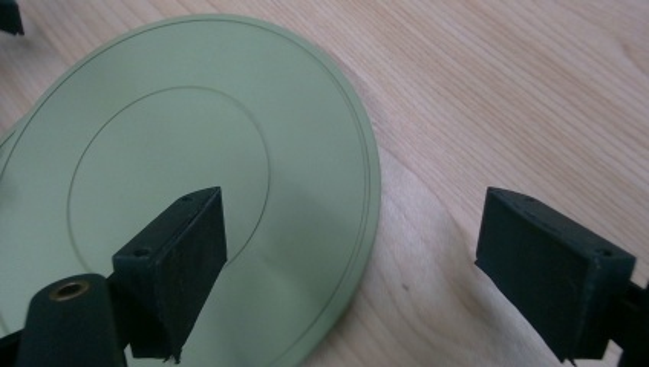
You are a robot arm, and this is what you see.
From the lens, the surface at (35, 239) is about 13.1 centimeters away.
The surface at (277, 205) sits 12.5 centimeters from the camera.
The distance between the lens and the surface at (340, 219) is 12.2 centimeters.
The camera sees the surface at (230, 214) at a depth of 12.7 centimeters.
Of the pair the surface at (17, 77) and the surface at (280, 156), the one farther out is the surface at (17, 77).
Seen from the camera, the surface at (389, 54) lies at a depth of 14.6 centimeters.
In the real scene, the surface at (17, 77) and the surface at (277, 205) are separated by 16.6 centimeters, point to point.
